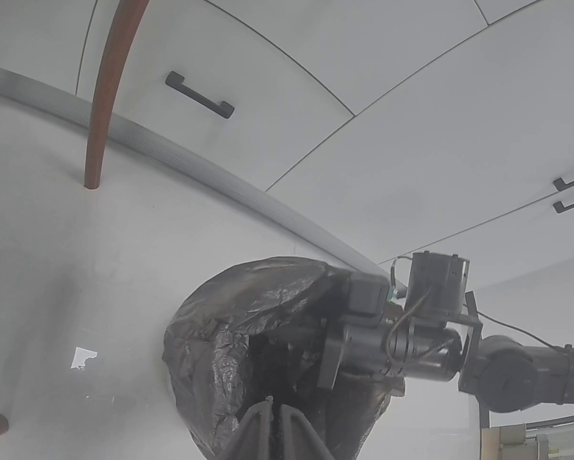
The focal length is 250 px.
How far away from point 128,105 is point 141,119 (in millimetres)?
30

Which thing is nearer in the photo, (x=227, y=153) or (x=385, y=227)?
(x=227, y=153)

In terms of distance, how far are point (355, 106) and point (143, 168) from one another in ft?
1.31

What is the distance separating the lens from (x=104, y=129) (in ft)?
0.94

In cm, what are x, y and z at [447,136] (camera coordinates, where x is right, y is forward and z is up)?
(24.8, 34.7, 15.4)

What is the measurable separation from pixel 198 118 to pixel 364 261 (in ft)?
2.01

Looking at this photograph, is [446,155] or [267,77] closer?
[267,77]

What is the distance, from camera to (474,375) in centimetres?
15.4

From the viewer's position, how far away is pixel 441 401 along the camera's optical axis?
923 millimetres

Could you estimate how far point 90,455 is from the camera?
0.588 feet

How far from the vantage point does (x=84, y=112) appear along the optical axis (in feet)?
1.20

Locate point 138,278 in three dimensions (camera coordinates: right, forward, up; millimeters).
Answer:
(-243, 357, -72)

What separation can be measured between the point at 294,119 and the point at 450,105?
0.23m

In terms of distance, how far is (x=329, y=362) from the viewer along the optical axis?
0.18 metres

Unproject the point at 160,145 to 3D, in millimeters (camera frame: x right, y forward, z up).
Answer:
(-241, 444, 171)

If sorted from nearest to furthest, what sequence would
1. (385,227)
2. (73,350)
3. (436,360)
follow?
(436,360) → (73,350) → (385,227)

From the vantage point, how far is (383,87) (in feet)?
1.00

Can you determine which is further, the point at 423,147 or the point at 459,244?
the point at 459,244

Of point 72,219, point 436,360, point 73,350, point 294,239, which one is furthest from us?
point 294,239

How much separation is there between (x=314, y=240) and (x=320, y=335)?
0.48 metres

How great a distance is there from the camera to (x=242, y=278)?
210 millimetres

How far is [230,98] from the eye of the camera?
0.33 m

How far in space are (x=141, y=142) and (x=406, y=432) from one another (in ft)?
3.80
